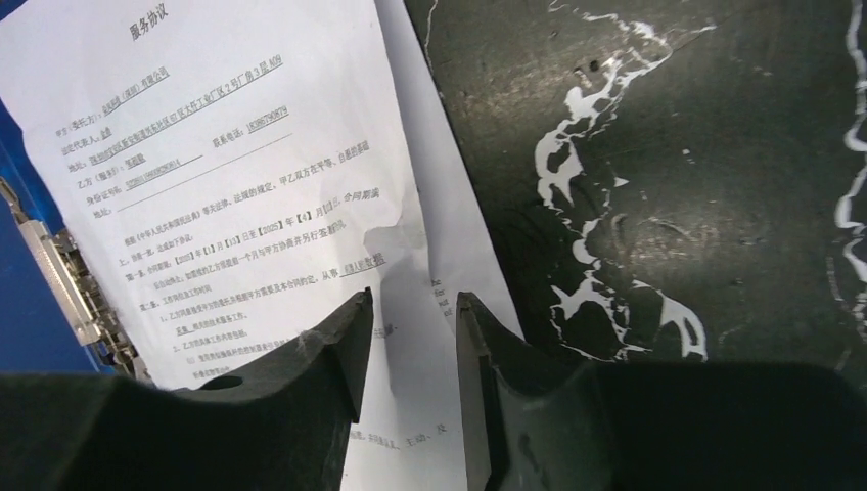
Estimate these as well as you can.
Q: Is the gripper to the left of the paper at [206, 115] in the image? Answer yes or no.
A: no
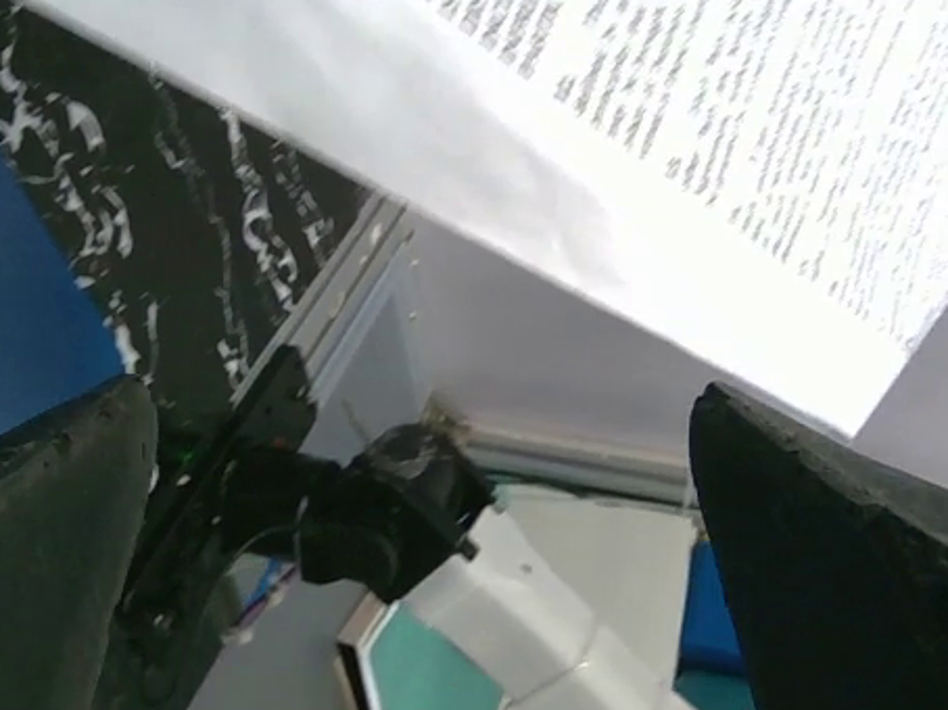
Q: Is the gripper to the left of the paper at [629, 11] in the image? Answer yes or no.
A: yes
